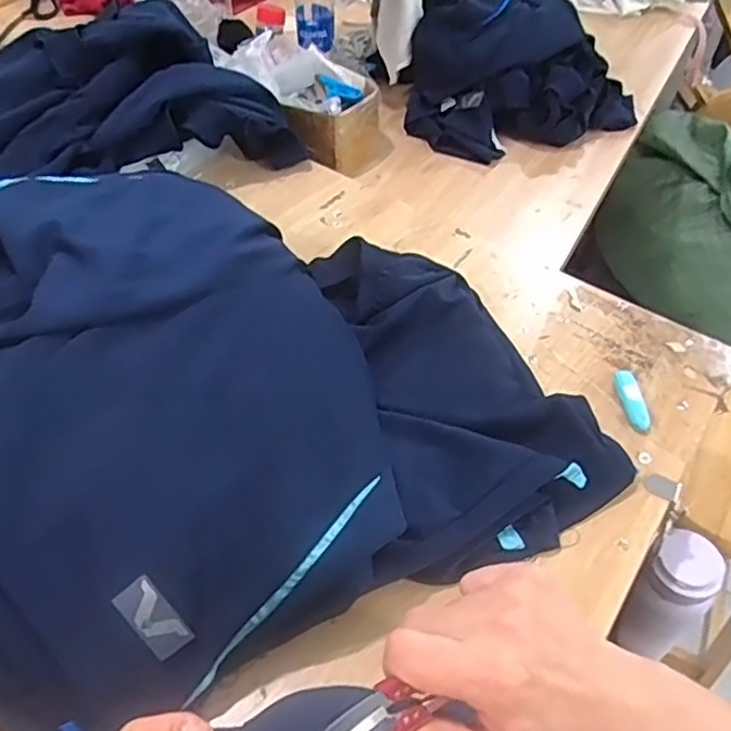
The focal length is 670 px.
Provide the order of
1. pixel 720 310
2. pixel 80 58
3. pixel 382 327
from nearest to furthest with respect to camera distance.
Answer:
pixel 382 327 → pixel 80 58 → pixel 720 310

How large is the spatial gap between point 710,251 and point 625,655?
1.346m

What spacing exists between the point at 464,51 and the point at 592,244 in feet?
2.923

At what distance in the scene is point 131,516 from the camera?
0.440 m

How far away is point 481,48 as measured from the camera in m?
0.927

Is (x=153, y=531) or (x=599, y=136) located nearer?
(x=153, y=531)

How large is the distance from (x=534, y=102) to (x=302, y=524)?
778 mm

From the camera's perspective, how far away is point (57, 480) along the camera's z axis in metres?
0.426

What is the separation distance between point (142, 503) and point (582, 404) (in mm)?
375

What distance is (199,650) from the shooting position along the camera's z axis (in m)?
0.444

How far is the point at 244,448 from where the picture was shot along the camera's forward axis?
465 mm

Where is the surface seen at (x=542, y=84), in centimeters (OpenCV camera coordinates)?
(26.2, -41.7, 97.7)

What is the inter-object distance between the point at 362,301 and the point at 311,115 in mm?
338

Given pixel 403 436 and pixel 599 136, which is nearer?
pixel 403 436

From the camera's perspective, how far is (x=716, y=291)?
4.830ft

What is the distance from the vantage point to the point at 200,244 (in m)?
0.532

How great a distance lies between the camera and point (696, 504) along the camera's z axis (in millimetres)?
786

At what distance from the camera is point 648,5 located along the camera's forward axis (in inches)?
51.37

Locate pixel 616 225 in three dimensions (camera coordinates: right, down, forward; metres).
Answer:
(0.590, -0.330, 1.556)

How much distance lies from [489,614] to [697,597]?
17.10 inches

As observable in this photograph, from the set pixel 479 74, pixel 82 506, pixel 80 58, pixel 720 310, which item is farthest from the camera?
pixel 720 310

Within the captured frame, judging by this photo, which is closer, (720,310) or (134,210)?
(134,210)

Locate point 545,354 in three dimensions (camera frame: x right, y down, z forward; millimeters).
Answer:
(185, -11, 682)
